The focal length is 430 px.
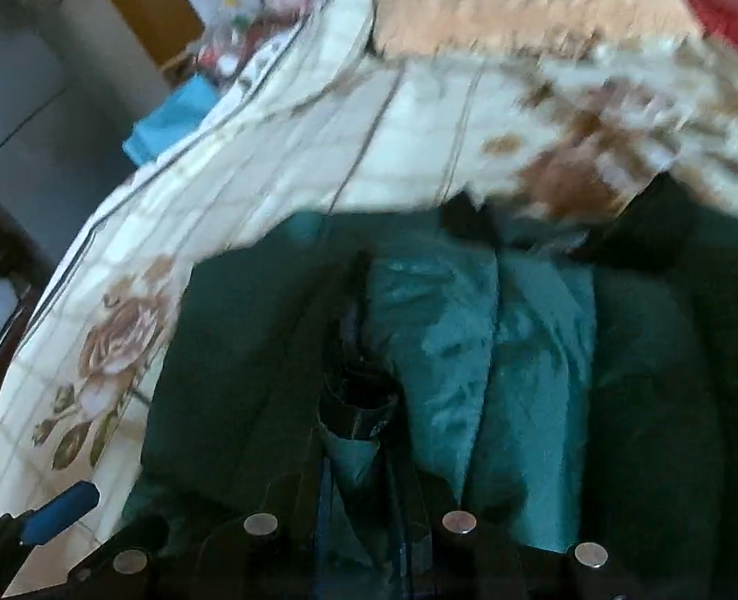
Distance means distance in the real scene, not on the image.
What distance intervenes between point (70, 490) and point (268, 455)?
13.2 cm

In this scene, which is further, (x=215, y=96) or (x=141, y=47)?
(x=141, y=47)

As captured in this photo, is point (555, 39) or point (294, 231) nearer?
point (294, 231)

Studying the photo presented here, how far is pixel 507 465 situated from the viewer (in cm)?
10.8

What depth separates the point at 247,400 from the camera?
21.1 centimetres

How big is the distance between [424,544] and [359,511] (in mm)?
38

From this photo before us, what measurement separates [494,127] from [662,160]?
0.17 m

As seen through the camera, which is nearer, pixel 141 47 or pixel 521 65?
pixel 521 65

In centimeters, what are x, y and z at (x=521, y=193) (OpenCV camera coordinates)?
(11.8, -8.4, 31.0)

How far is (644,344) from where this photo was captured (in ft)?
0.48

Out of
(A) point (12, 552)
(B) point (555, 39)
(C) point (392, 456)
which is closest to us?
(C) point (392, 456)

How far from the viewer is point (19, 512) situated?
29.0 centimetres

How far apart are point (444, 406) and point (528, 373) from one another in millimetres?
32

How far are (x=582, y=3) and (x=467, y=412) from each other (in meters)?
0.81

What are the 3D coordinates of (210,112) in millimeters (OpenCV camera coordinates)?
(-331, -408, 809)

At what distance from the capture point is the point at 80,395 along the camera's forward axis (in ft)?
1.21

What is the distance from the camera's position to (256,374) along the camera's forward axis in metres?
0.22

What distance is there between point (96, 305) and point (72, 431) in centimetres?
19.6

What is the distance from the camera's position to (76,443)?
0.32 m

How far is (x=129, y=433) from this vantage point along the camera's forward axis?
296 millimetres

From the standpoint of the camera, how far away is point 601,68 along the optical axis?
1.362ft

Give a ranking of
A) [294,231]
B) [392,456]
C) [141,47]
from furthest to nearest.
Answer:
[141,47] → [294,231] → [392,456]

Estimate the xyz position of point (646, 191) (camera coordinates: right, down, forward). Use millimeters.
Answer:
(166, -68, 212)
